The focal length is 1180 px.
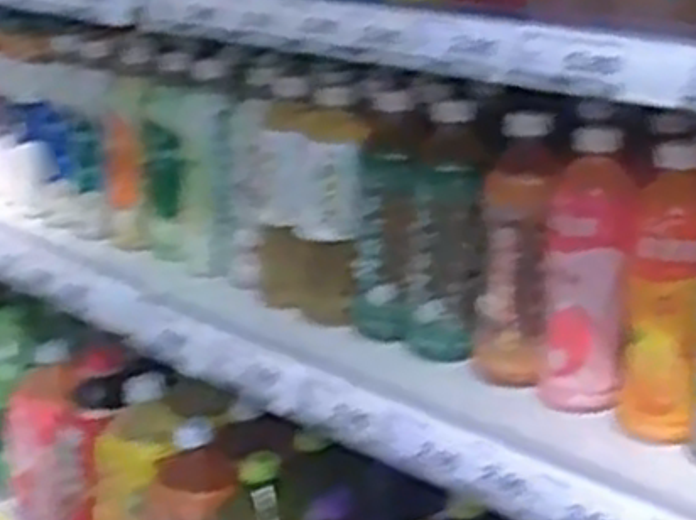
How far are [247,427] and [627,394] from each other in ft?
1.274

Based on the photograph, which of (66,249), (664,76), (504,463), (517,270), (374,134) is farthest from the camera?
(66,249)

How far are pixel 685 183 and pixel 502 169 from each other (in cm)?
16.3

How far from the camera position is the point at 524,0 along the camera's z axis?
0.791m

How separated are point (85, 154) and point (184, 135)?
0.194 meters

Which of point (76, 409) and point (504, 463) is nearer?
point (504, 463)

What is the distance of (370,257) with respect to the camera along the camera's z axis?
1.015 meters

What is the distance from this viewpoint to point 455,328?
3.195 ft

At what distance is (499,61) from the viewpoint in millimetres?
777

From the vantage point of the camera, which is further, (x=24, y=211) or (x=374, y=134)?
(x=24, y=211)

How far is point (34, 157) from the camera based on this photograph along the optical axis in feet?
4.423

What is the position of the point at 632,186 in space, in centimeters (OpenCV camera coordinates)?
(20.7, -5.3, 84.4)

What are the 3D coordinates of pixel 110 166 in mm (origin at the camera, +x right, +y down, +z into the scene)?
(-253, -101, 1284)

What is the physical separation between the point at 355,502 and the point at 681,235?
41.6 centimetres

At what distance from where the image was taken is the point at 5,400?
139.4 cm

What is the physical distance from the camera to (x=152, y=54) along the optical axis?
1231 millimetres

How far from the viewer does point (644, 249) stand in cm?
82.0

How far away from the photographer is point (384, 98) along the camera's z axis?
100.8 cm

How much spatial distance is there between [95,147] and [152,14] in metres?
0.307

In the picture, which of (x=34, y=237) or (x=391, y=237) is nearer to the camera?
(x=391, y=237)

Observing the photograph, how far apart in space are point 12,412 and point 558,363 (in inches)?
28.23

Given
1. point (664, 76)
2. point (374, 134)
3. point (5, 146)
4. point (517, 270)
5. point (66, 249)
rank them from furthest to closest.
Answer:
point (5, 146) → point (66, 249) → point (374, 134) → point (517, 270) → point (664, 76)

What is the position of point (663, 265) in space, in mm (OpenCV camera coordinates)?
(221, 5, 813)
